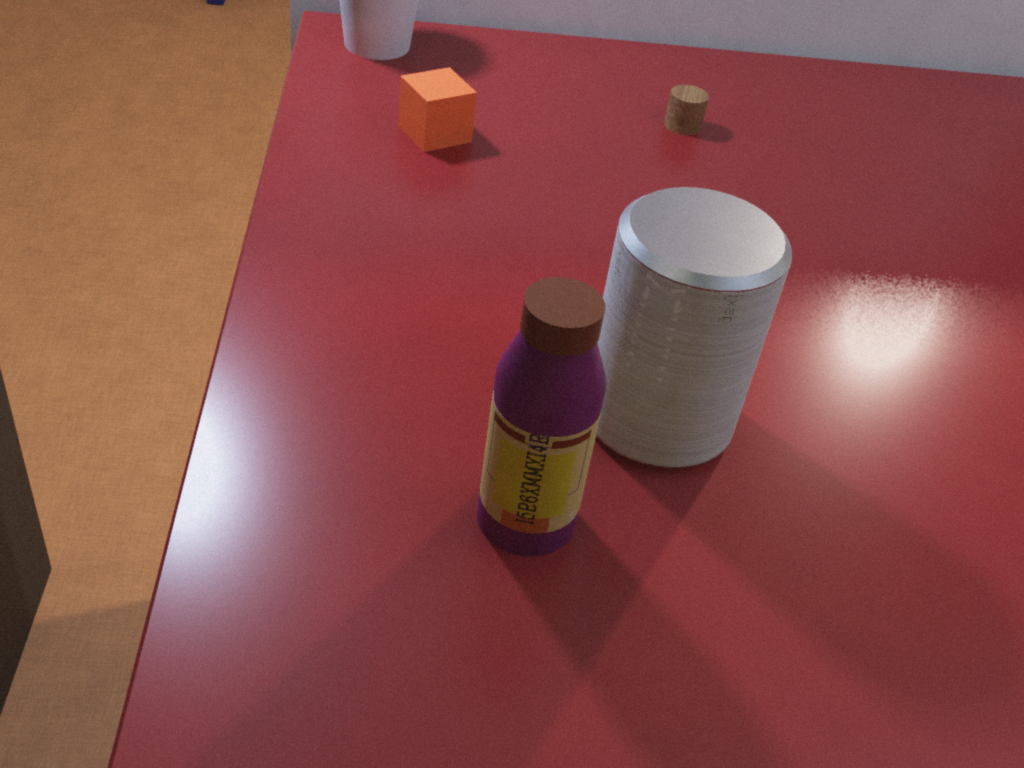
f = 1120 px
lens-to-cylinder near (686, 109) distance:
74.7 centimetres
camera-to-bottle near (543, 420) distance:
41.8 centimetres
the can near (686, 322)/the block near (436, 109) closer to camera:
the can
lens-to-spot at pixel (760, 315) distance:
46.4 centimetres
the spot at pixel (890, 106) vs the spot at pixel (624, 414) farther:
the spot at pixel (890, 106)
